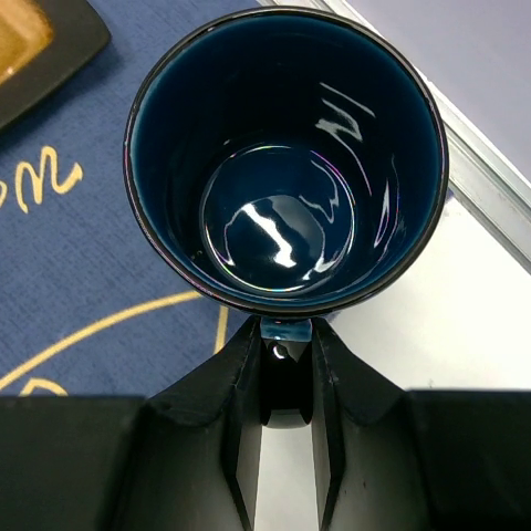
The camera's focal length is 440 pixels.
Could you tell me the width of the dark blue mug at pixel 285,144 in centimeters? 9 cm.
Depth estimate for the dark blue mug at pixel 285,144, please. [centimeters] 17 cm.
